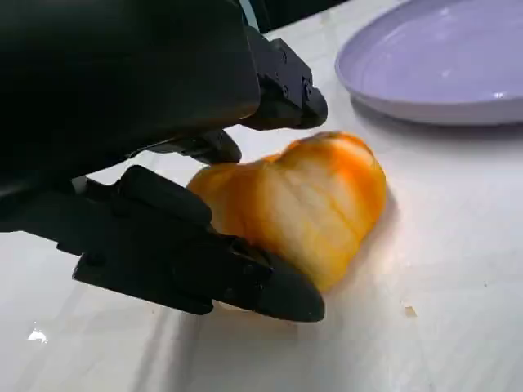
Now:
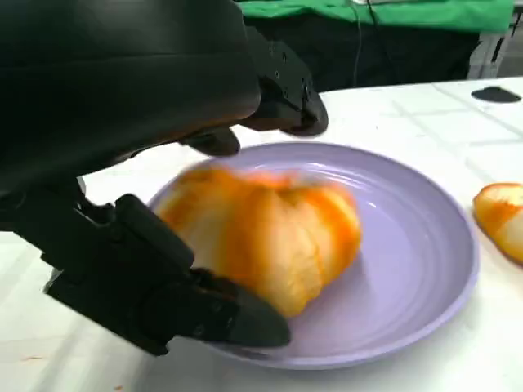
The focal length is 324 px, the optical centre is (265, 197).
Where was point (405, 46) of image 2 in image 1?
out of view
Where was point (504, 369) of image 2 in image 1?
out of view
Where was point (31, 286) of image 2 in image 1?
[264, 144]
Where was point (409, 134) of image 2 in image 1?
out of view
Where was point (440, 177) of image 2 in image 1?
out of view
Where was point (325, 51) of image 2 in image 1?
out of view
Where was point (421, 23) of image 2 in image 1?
out of view
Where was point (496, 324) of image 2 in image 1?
out of view
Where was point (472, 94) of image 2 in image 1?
out of view
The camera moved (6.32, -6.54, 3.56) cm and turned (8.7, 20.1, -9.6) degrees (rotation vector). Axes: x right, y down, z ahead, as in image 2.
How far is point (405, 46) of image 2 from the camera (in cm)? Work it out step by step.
In image 1: out of view, so can't triangulate
Depth ≈ 71.6 cm
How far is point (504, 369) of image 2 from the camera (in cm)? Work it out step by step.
In image 1: out of view, so can't triangulate
Depth ≈ 14.5 cm
